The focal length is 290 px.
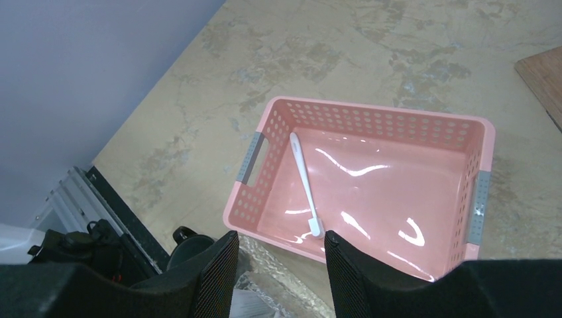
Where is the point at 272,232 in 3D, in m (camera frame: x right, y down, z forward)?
(-0.021, 0.109, 0.449)

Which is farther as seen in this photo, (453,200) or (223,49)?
(223,49)

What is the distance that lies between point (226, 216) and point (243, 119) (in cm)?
23.0

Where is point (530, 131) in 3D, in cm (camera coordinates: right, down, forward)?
(32.4, -4.1, 37.7)

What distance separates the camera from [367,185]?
424mm

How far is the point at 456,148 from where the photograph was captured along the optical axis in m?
0.387

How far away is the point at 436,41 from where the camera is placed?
478 mm

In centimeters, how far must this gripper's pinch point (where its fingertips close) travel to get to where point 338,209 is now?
29.3

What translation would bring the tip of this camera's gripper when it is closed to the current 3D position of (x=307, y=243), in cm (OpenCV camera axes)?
(3.4, 8.3, 27.7)

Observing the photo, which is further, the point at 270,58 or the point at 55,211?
the point at 55,211

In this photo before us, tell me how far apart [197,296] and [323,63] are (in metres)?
0.529

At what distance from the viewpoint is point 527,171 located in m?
0.361

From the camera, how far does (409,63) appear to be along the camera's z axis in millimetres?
480

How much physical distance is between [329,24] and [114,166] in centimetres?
55.9

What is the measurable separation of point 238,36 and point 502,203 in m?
0.597

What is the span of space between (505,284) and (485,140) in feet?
1.128

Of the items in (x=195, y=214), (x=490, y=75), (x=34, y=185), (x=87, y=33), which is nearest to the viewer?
(x=490, y=75)

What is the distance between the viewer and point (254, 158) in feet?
1.386

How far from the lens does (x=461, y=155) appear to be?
393 mm

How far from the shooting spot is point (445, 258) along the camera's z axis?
0.355m

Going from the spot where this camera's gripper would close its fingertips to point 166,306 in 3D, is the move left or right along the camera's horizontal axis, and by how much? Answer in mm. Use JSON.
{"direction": "left", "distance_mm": 21}

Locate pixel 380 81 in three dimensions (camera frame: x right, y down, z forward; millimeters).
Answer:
(160, -137, 485)

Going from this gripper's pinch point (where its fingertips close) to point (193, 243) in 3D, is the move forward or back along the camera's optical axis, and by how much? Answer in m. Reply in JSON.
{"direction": "forward", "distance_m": 0.250}

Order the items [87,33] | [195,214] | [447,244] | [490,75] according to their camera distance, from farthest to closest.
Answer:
[87,33] → [195,214] → [490,75] → [447,244]

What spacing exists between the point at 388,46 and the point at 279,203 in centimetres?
33.6

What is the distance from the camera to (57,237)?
0.429m

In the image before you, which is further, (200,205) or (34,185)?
(34,185)
